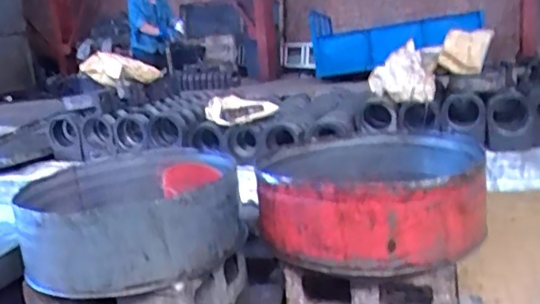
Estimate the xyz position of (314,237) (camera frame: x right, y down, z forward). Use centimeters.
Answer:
(9.4, 18.0, 116.9)

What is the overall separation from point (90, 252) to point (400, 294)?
29.69 inches

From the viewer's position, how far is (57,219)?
3.967ft

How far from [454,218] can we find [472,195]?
2.52 inches

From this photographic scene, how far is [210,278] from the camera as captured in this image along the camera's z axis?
4.552ft

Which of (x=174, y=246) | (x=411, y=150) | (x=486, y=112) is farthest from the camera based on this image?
(x=486, y=112)

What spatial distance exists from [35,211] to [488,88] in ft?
6.970

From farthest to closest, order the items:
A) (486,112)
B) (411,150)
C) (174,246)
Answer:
(486,112), (411,150), (174,246)

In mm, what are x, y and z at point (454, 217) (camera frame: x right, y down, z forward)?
(380, 136, 1139)

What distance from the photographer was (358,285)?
1225 millimetres

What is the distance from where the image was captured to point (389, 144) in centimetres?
162.9

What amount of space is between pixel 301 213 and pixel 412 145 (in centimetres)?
50.8

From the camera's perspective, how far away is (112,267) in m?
1.179

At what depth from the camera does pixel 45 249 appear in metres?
1.230

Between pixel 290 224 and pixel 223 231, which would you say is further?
pixel 223 231

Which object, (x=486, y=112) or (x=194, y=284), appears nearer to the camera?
(x=194, y=284)

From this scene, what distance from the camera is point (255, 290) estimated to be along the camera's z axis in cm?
145.3

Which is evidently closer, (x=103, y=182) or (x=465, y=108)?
(x=103, y=182)

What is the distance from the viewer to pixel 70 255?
1.200 metres

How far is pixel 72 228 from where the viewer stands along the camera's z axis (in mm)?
1202

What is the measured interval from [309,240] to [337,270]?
9.1 centimetres

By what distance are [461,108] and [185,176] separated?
1.725 m

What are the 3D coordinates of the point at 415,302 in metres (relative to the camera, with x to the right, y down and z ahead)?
(0.346, 0.359, 1.313)
